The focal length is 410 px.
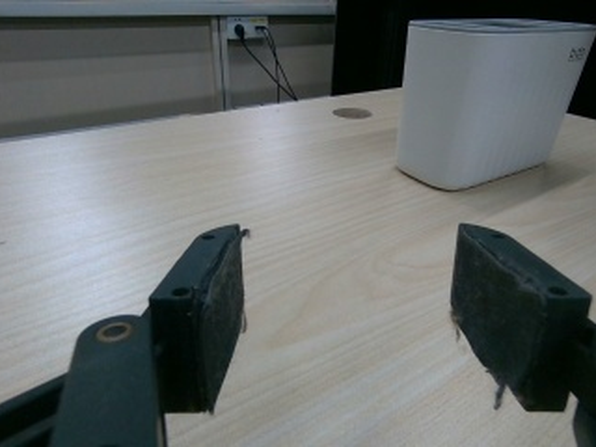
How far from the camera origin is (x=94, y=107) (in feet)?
4.68

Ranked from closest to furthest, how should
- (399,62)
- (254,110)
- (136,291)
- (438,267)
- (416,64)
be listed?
(136,291) → (438,267) → (416,64) → (254,110) → (399,62)

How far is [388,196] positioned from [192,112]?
4.824 ft

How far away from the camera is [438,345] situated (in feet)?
0.56

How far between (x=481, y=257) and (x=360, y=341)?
9.7cm

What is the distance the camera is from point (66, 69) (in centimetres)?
133.2

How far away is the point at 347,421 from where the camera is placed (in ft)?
0.46

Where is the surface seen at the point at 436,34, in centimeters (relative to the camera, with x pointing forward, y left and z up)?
(26.0, -9.1, 12.4)

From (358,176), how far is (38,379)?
24.6cm

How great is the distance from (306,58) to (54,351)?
1.77 meters

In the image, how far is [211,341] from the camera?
0.07 meters

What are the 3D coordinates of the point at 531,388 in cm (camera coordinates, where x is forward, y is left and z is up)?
(7.1, -4.2, -3.0)

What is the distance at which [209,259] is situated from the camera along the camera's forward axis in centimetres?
8.3

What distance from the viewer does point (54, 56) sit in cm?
130.1

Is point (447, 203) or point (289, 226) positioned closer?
point (289, 226)

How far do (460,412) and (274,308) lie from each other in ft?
0.29

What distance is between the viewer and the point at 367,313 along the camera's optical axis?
0.19m

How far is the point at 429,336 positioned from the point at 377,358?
2.8 centimetres

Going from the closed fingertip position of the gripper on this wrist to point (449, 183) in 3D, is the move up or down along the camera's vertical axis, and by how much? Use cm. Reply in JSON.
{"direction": "up", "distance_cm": 3.7}

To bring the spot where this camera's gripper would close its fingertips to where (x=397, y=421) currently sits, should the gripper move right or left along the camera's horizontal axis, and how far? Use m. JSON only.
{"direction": "right", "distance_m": 0.020}

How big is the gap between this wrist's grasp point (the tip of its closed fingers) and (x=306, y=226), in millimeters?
145

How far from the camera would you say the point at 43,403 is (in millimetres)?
65

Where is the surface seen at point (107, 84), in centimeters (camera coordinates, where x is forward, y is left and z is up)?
(141.6, 65.5, 47.8)

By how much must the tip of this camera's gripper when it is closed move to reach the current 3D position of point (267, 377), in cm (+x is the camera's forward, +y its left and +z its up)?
(4.5, 2.7, -5.2)

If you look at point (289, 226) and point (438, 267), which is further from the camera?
point (289, 226)

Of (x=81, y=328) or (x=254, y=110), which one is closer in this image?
(x=81, y=328)

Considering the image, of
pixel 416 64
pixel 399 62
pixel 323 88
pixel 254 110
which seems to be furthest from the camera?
pixel 323 88
